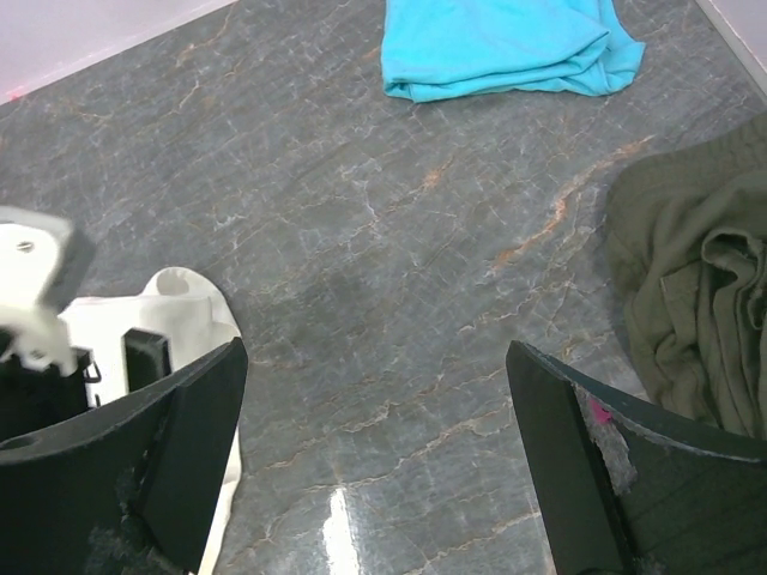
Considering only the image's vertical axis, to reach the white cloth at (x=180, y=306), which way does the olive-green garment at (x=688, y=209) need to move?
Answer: down
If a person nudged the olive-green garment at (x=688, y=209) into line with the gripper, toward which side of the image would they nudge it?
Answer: left
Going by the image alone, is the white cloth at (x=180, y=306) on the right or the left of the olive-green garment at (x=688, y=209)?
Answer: left
